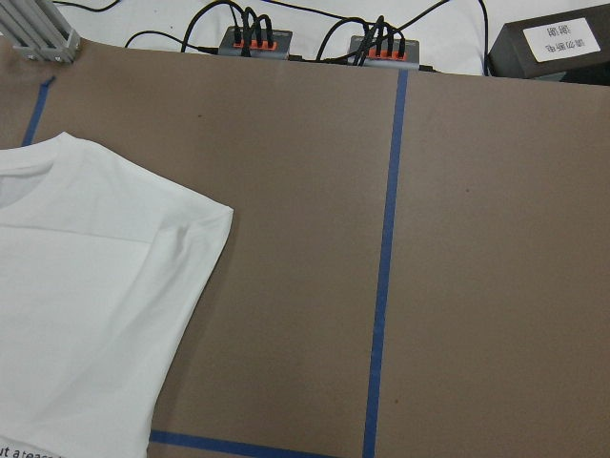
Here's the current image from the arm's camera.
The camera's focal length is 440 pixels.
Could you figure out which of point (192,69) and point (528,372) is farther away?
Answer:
Point (192,69) lies farther out.
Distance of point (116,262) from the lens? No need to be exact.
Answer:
About 44 centimeters.
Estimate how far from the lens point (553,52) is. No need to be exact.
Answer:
Somewhere near 53 centimeters.
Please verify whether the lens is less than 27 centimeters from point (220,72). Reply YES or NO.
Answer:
NO
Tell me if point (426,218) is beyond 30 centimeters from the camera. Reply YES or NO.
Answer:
YES
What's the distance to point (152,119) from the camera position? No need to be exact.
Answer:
Its depth is about 49 centimeters.
